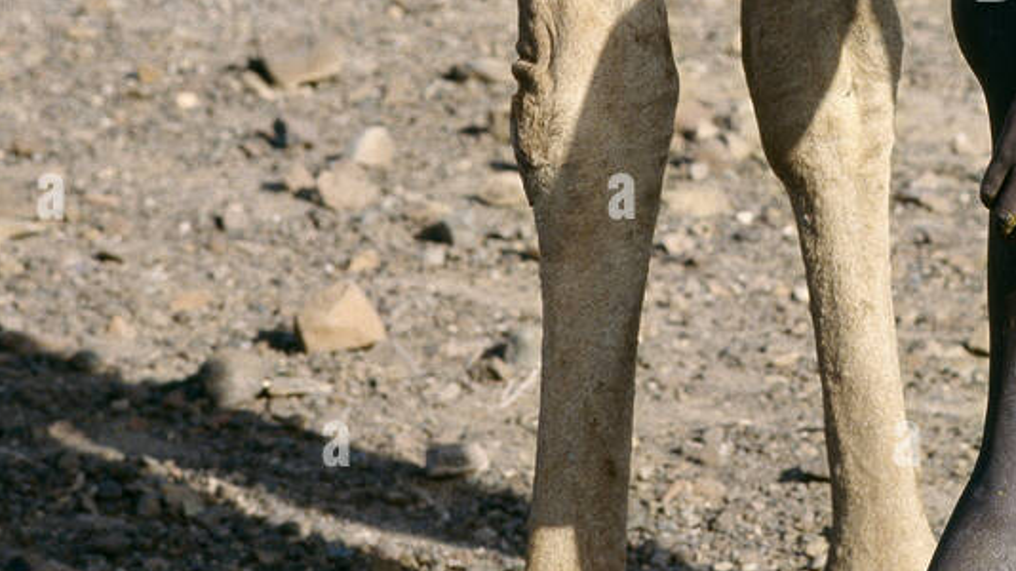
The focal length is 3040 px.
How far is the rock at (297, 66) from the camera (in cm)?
718.4
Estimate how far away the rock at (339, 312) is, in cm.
591.4
